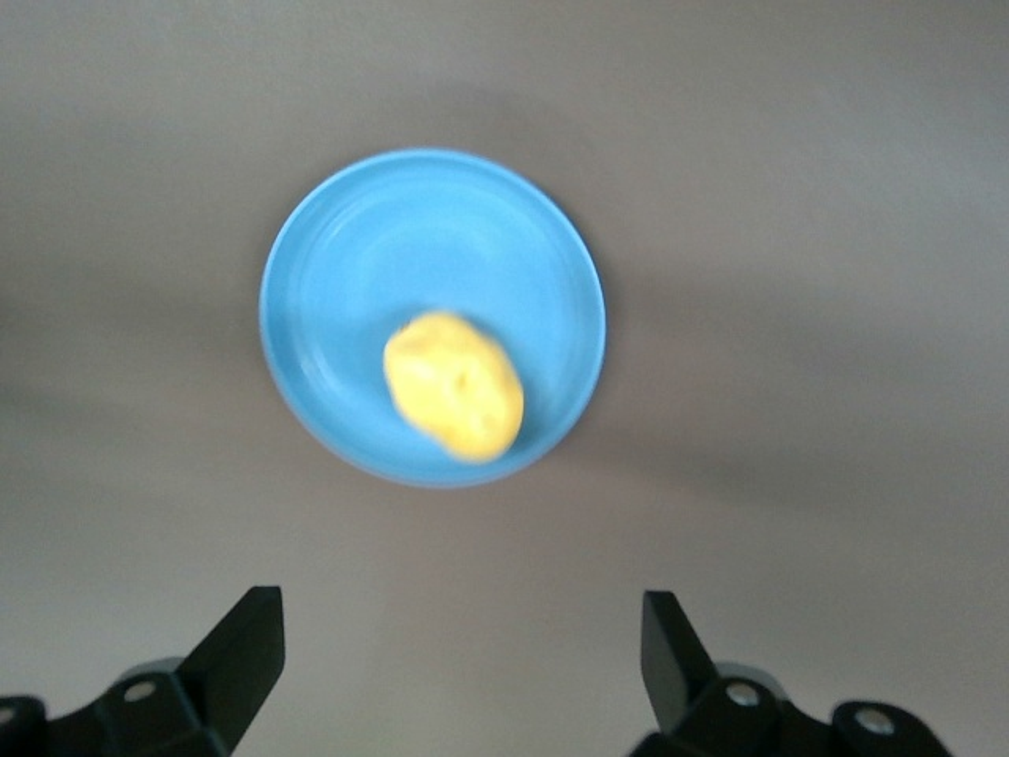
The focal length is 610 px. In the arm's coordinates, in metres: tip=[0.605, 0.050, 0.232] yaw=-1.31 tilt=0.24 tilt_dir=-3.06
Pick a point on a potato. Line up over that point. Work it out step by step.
Potato: at (453, 382)
Going straight down, the gripper lands at: (500, 372)
Error right in the image ≈ -0.025 m
Error up in the image ≈ -0.002 m
Image right, in the arm's axes = (cos(yaw), sin(yaw)) = (cos(-1.31), sin(-1.31)) = (0.258, -0.966)
Image up, in the arm's axes = (-sin(yaw), cos(yaw)) = (0.966, 0.258)
Move = error right × image right + error up × image up = -0.025 × (0.258, -0.966) + (-0.002) × (0.966, 0.258) = (-0.008, 0.024) m
New position = tip + move = (0.605, 0.050) + (-0.008, 0.024) = (0.597, 0.074) m
Length of the move = √((-0.008)² + 0.024²) = 0.025 m
Already lined up (within 0.02 m)? 0.025 ≥ 0.02, so no
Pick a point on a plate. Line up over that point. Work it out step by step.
Plate: at (415, 232)
Going straight down, the gripper lands at: (500, 372)
Error right in the image ≈ -0.050 m
Error up in the image ≈ 0.072 m
Image right, in the arm's axes = (cos(yaw), sin(yaw)) = (cos(-1.31), sin(-1.31)) = (0.258, -0.966)
Image up, in the arm's axes = (-sin(yaw), cos(yaw)) = (0.966, 0.258)
Move = error right × image right + error up × image up = -0.050 × (0.258, -0.966) + 0.072 × (0.966, 0.258) = (0.057, 0.067) m
New position = tip + move = (0.605, 0.050) + (0.057, 0.067) = (0.662, 0.117) m
Length of the move = √(0.057² + 0.067²) = 0.088 m
Already lined up (within 0.02 m)? 0.088 ≥ 0.02, so no
